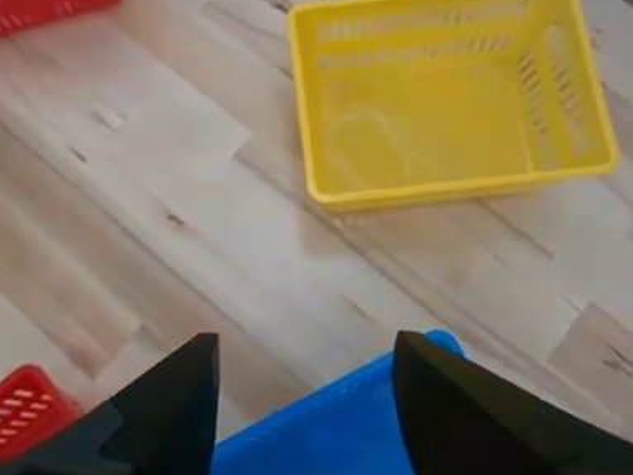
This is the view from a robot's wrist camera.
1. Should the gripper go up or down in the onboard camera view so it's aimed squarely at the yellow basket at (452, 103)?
Up.
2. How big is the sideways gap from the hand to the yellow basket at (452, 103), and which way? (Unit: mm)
114 mm to the right.
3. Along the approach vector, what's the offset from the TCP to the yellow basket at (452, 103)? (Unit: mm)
249 mm.
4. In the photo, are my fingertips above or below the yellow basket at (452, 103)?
Below.
